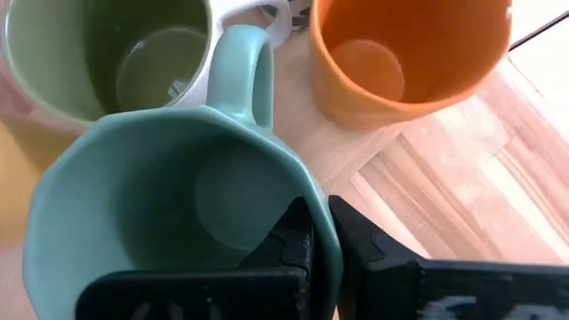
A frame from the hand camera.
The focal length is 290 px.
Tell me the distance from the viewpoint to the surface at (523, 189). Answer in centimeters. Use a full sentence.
The z-distance from the camera to the surface at (523, 189) is 26.0 cm.
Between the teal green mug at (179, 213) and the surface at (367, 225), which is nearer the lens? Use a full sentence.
Of the surface at (367, 225) and the teal green mug at (179, 213), the shallower in depth is the surface at (367, 225).
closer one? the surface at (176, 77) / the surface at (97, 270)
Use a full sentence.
Out of the surface at (176, 77) and the surface at (97, 270), closest to the camera is the surface at (97, 270).
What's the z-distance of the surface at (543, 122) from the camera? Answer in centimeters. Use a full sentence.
From where the picture was taken, the surface at (543, 122) is about 26.4 cm away.
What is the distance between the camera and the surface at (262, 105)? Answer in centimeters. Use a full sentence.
The camera's distance to the surface at (262, 105) comes out to 13.2 cm.
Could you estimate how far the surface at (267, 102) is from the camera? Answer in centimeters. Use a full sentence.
The distance from the camera to the surface at (267, 102) is 13.5 cm.
